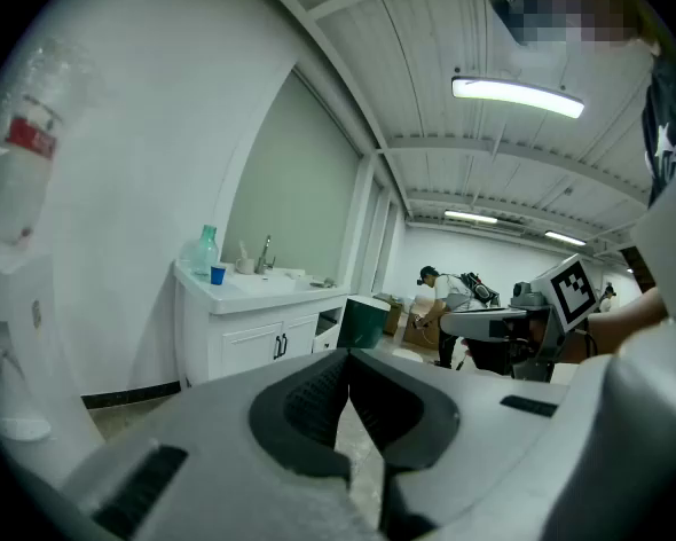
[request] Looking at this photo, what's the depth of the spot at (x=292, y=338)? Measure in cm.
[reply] About 87 centimetres.
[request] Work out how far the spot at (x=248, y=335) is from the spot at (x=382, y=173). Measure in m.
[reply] About 3.11 metres.
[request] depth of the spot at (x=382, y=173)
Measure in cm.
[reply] About 274 centimetres.
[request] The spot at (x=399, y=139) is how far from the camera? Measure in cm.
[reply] About 214 centimetres.
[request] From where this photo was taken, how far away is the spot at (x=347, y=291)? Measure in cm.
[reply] About 133 centimetres.
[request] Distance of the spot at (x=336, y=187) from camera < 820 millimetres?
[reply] No.
